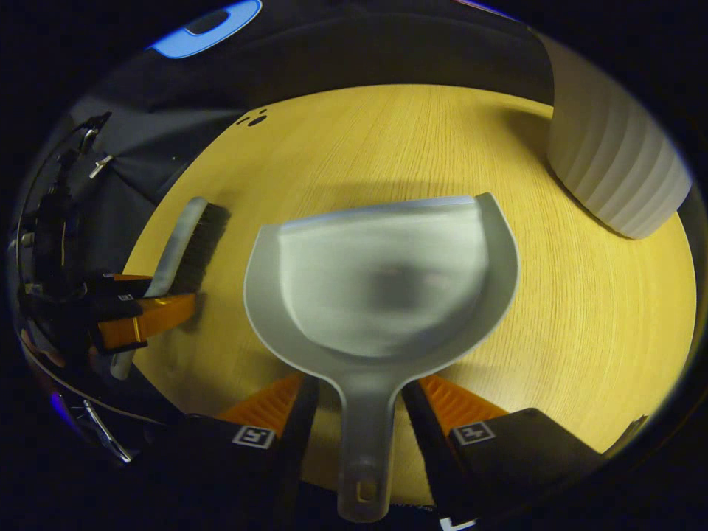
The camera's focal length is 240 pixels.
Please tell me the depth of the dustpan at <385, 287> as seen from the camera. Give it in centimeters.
17.1
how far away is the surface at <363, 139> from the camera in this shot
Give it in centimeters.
26.7
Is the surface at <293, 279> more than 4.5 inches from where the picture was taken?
Yes
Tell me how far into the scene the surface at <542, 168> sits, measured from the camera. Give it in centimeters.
18.2
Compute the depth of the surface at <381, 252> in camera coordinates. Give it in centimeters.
18.2
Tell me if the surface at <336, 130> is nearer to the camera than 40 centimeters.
Yes
